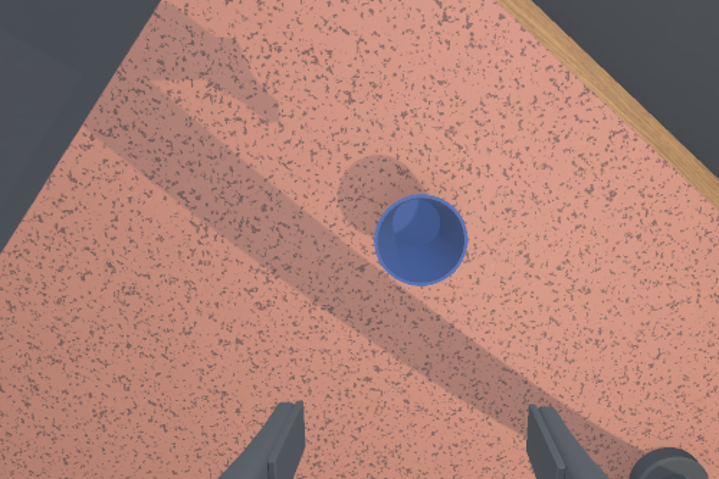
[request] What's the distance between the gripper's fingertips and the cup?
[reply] 34.3 cm.
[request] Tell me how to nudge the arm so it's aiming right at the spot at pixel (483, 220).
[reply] Right 7.4 cm; up 1.8 cm.
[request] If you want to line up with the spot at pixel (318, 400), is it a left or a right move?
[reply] Left.
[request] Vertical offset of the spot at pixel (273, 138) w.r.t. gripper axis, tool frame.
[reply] Up 10.5 cm.
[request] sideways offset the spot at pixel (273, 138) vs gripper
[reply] Left 14.8 cm.
